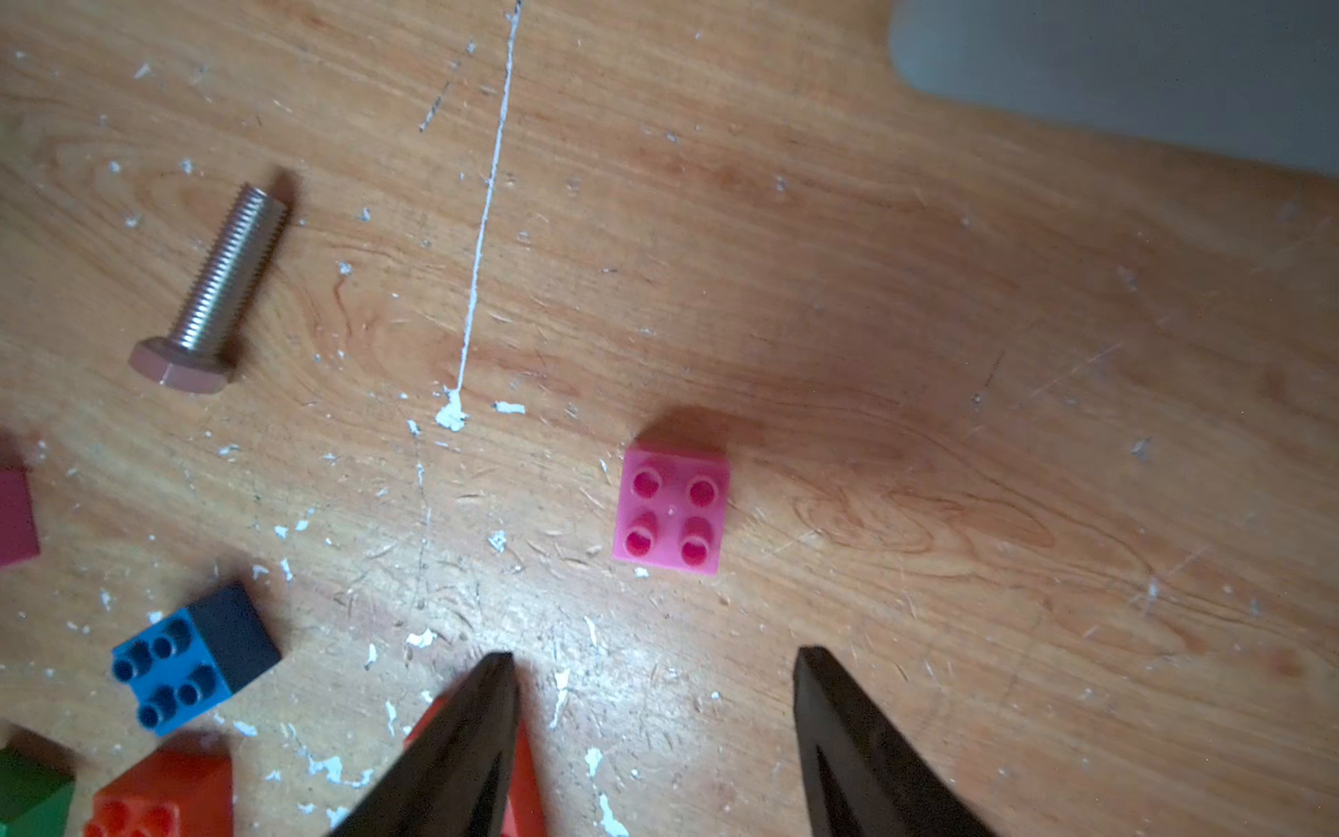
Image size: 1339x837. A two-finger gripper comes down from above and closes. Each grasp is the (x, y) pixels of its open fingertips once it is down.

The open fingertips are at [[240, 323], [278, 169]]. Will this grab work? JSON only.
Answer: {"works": false, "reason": "finger_hits_object"}

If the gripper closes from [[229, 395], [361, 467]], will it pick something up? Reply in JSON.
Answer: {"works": false, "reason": "finger_hits_object"}

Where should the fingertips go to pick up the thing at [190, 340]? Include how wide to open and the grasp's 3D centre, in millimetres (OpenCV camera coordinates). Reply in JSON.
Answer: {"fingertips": [[190, 269], [282, 310]], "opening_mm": 36, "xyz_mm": [-142, -38, 159]}

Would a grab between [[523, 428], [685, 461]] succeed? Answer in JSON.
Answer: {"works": false, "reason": "finger_hits_object"}

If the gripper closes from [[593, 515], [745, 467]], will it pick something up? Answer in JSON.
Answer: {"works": true}

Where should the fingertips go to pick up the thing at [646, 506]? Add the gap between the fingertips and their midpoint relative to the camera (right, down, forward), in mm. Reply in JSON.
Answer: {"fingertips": [[590, 488], [755, 512]], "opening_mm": 54, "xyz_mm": [5, 28, 153]}

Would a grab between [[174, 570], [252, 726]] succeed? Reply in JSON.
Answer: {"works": true}

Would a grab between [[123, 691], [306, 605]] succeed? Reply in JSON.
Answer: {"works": true}

